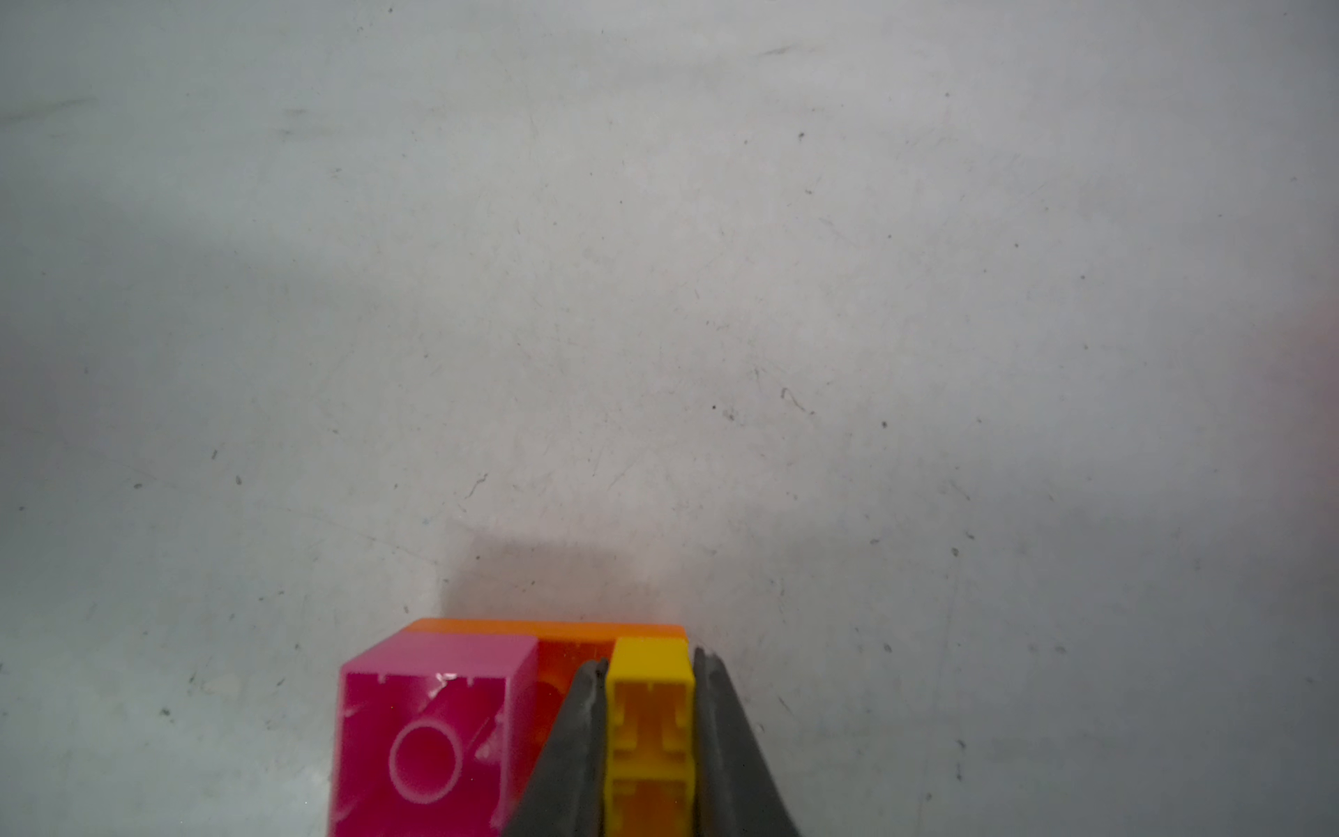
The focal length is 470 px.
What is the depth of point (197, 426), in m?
0.130
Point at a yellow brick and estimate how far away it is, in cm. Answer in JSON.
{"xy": [651, 724], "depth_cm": 7.4}
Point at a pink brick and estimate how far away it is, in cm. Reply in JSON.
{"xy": [427, 740], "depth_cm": 8.6}
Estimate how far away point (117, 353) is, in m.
0.134
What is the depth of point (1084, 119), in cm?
14.6
